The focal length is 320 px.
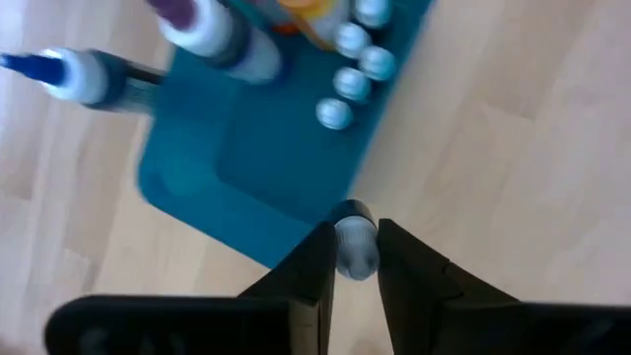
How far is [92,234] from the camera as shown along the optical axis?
298 millimetres

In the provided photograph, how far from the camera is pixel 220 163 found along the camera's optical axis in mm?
256

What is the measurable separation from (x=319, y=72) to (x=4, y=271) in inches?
14.92

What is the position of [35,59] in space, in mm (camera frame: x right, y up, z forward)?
(-138, 59, 154)

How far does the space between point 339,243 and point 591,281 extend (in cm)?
21.4

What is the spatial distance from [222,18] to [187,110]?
0.288 feet

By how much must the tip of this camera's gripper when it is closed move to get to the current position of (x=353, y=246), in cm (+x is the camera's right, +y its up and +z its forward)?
(0.0, 0.0, -1.6)

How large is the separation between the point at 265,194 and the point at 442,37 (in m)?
0.170

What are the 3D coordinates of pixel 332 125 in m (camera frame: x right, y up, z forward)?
(0.009, 0.035, 0.204)

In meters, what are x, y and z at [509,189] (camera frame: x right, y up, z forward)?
(0.130, -0.006, 0.216)

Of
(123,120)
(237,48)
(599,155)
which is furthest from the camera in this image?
(123,120)

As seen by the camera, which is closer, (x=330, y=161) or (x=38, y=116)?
(x=330, y=161)

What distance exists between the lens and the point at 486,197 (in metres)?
0.220

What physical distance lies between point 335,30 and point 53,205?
0.312 meters

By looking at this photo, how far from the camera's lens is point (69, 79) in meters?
0.165

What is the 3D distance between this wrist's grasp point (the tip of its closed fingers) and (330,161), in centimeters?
13.2

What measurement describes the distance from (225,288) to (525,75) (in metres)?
0.276

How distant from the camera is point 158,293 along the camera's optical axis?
0.286m

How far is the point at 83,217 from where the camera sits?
0.978ft

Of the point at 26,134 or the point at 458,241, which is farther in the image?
the point at 26,134

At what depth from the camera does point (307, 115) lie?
0.782 feet

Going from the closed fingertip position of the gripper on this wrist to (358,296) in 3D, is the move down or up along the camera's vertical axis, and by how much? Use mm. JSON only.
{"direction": "down", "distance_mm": 70}

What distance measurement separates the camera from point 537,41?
0.673 ft

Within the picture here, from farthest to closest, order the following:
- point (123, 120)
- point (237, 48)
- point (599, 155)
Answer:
point (123, 120) > point (599, 155) > point (237, 48)

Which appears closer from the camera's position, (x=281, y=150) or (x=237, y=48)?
(x=237, y=48)

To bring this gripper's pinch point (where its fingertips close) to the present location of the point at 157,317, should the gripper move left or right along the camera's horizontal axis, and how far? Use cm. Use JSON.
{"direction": "left", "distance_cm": 2.8}

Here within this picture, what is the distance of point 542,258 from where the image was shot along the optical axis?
0.705 feet
